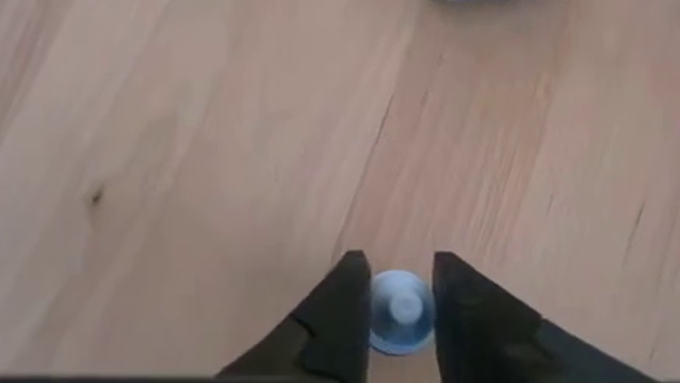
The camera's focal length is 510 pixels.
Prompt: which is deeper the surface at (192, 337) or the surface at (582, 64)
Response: surface at (582, 64)

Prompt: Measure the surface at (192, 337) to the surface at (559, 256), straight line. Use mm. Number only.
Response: 100

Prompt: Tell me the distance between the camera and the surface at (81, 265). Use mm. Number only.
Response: 125

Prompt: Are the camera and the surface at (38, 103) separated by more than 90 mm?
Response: yes

